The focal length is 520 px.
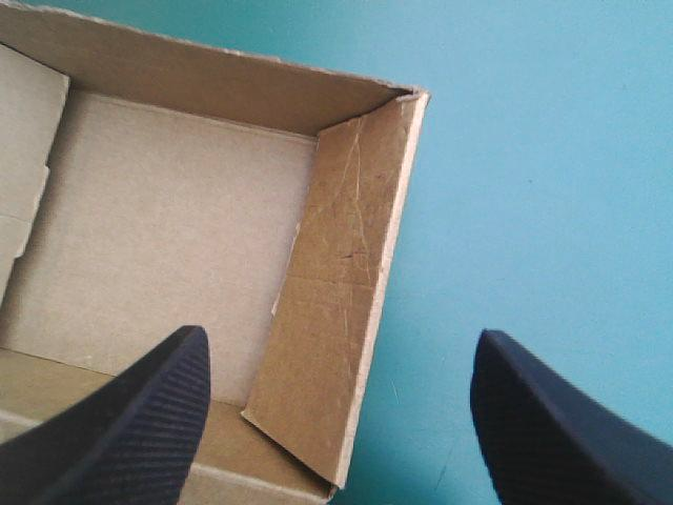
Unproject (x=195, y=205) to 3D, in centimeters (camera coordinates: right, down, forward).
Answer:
(-9.0, -1.4, 33.5)

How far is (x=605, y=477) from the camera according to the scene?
6.7 centimetres

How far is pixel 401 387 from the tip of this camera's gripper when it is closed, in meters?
0.211

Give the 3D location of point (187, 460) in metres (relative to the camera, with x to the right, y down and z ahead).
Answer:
(-0.031, 0.048, 0.109)

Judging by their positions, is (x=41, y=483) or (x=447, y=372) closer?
(x=41, y=483)

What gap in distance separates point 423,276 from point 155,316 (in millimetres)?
170

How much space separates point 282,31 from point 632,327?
29.9cm

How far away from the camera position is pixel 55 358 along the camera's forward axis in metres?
0.321

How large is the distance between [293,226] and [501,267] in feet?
0.437

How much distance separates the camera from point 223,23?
0.372 metres

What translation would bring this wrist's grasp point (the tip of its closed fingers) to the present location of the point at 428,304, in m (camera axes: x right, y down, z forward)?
(0.057, 0.016, 0.205)

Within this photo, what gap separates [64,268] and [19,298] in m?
0.032

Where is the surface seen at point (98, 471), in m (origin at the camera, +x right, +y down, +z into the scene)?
(-0.031, 0.032, 0.069)

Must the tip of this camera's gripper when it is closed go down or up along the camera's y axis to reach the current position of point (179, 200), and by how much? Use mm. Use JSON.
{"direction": "up", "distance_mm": 50}

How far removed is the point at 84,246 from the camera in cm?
33.3

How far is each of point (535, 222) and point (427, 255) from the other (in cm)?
7.1

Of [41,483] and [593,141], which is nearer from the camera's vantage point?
[41,483]

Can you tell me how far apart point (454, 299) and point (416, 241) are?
0.043 m

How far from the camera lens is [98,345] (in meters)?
0.321

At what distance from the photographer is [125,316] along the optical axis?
0.324 m

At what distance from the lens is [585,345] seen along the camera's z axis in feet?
1.042

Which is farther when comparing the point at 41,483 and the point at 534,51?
the point at 534,51

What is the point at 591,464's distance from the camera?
0.071 meters

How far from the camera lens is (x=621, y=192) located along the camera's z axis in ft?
1.084

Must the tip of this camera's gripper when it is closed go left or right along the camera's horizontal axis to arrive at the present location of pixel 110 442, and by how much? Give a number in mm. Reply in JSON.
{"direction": "left", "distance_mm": 33}
